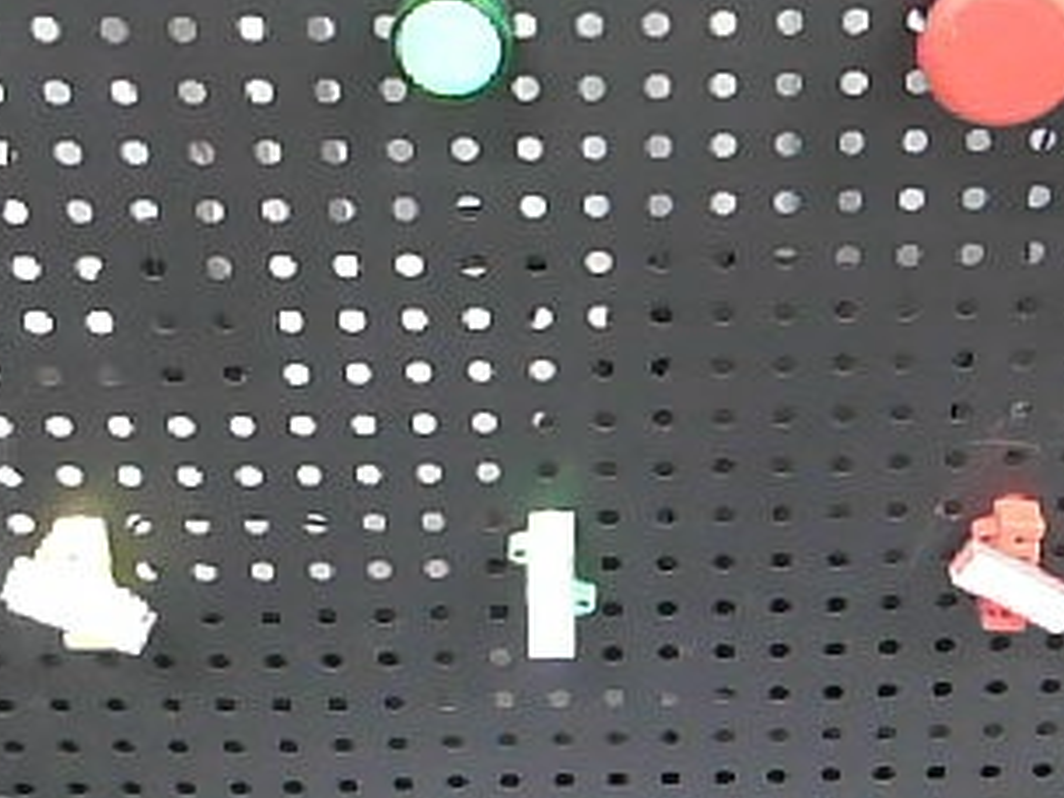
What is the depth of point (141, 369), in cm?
44.6
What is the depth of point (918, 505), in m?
0.471
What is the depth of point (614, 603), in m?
0.481
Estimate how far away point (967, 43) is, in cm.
38.7
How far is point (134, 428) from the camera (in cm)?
45.3
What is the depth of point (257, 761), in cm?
50.9
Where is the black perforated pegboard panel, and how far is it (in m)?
(376, 187), 0.423 m
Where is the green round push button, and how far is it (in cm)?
(453, 36), 39.3 cm
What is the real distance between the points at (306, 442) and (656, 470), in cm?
9.3
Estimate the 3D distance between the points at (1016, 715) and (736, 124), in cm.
20.4
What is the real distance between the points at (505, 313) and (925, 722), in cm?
18.0
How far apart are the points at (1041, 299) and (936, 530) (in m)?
0.075
